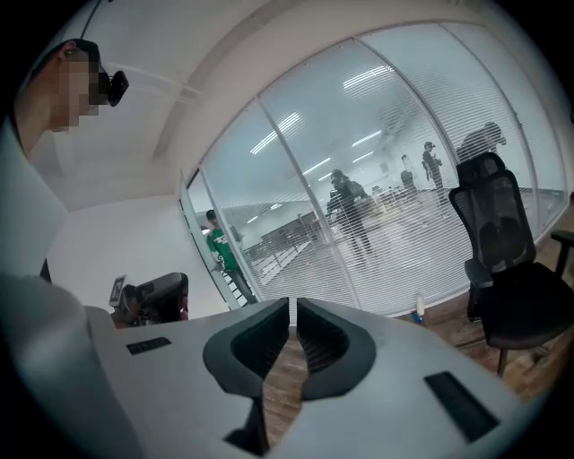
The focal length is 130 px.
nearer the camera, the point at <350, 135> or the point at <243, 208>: point at <350, 135>
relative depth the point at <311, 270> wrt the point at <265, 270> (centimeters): -20.4
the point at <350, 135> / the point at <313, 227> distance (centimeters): 63.7
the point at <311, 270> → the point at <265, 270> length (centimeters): 44.0
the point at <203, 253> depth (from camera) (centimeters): 165.9
